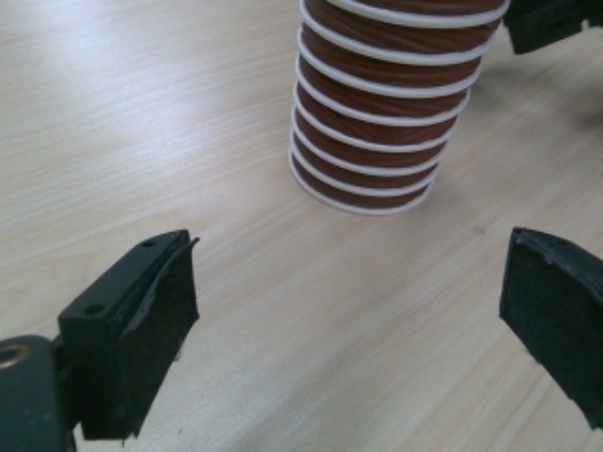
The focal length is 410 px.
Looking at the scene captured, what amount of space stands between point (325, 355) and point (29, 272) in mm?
135

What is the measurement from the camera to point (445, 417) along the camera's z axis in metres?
0.15

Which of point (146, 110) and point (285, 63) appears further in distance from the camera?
point (285, 63)

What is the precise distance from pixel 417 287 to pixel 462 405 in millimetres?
55

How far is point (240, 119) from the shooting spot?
0.27 metres

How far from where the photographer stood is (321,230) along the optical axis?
8.39 inches

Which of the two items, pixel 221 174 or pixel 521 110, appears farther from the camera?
pixel 521 110

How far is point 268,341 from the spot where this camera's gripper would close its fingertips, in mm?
74

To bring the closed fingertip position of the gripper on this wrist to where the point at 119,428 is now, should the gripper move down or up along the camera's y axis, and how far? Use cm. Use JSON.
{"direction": "down", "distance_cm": 2.7}

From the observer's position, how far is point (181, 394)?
15.3 centimetres

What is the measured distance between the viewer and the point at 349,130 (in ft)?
0.62

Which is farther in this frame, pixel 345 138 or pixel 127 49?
pixel 127 49

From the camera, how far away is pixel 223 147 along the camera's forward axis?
25.1cm

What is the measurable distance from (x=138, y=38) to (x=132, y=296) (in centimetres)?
33.2

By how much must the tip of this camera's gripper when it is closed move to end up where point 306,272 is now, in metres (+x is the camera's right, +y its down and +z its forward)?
(-0.009, 0.014, 0.081)

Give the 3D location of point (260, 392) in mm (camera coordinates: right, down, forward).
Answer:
(-15, 63, 156)

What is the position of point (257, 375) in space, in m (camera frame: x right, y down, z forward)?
(-0.017, 0.059, 0.160)

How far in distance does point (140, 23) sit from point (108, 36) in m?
0.04

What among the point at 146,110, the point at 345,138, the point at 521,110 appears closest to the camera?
the point at 345,138

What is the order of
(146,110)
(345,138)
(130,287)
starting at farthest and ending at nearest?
(146,110), (345,138), (130,287)

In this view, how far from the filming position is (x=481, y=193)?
0.799ft

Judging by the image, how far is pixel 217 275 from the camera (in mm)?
189

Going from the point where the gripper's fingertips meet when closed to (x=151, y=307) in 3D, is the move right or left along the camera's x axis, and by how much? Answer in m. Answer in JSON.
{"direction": "left", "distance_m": 0.039}

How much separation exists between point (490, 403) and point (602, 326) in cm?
10.9

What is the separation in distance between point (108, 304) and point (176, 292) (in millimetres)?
20

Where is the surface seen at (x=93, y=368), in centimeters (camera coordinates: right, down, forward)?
(-3.4, 2.3, 6.6)

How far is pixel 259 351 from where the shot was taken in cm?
16.6
